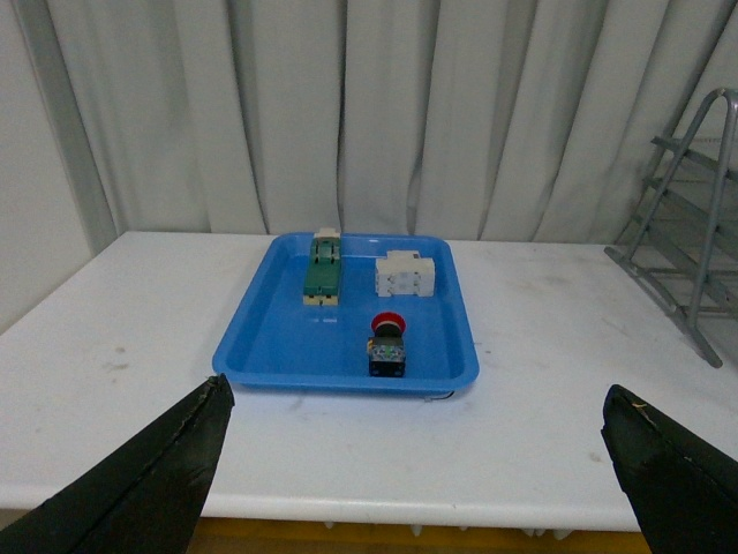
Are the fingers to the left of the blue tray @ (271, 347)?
no
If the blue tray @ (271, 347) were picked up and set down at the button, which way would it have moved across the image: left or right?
right
